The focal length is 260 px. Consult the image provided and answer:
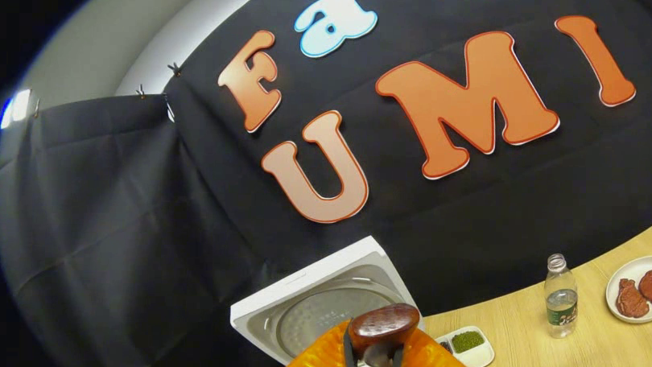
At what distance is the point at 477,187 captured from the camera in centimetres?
53.7

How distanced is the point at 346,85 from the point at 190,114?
689 millimetres

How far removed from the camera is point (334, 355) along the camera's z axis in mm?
94

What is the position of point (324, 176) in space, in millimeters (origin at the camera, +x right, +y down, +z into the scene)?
(-4, -22, 720)

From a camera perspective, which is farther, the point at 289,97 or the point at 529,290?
the point at 289,97

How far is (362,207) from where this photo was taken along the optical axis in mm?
691

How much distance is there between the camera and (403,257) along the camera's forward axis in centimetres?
67.6

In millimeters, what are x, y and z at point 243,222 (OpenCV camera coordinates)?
(-307, 155, 910)

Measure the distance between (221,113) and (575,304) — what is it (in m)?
1.137

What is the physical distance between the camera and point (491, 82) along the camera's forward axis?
17.97 inches

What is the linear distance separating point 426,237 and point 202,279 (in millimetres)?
672

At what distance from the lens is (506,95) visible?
44.7cm

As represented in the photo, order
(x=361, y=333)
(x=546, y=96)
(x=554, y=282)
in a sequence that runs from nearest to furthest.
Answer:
(x=361, y=333) → (x=554, y=282) → (x=546, y=96)

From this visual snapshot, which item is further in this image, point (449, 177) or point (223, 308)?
point (223, 308)

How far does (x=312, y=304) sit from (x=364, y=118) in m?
0.497

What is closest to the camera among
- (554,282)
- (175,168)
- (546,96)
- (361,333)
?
(361,333)

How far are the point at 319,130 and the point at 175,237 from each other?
0.570m

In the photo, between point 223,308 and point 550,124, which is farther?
point 223,308

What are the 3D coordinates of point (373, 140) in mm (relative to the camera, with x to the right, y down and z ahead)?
(115, -122, 625)

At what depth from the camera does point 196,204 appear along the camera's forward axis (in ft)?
2.758

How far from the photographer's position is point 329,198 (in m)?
0.732

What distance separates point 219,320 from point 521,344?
0.782 m

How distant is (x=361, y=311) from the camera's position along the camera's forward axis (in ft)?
0.987
